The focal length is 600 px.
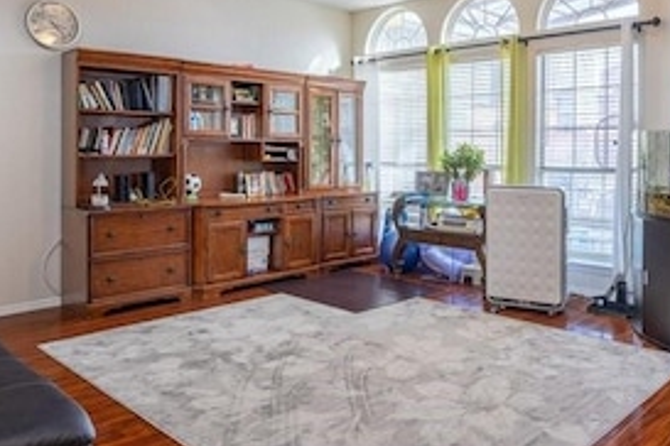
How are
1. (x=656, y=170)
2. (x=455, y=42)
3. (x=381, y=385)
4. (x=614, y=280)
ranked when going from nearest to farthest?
(x=381, y=385), (x=656, y=170), (x=614, y=280), (x=455, y=42)

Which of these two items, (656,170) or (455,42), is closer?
(656,170)

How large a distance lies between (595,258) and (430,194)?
5.25 feet

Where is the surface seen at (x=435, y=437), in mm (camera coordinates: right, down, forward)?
(452, 884, 2619)

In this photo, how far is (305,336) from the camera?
403cm

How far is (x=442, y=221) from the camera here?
5.31m

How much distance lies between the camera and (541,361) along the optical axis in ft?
11.2

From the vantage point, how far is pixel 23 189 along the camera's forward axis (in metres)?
4.91

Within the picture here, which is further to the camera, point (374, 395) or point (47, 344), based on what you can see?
point (47, 344)

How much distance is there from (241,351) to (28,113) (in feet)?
8.39

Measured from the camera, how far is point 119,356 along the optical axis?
12.7 feet

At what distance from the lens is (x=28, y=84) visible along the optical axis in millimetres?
4819

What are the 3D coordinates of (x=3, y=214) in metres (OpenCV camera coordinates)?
(-2.33, -0.11, 4.85)

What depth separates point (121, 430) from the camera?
2950mm

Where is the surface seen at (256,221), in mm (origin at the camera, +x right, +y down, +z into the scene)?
(-631, -49, 5554)

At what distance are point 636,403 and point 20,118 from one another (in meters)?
4.55

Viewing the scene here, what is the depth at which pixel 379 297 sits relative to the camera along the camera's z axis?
499 cm

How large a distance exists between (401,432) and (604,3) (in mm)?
3856

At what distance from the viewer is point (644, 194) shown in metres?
3.90

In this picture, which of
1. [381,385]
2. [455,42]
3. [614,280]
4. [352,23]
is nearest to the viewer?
[381,385]

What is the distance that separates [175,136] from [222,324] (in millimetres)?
1713

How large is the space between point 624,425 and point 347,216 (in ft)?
12.6

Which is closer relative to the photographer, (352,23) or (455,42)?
(455,42)
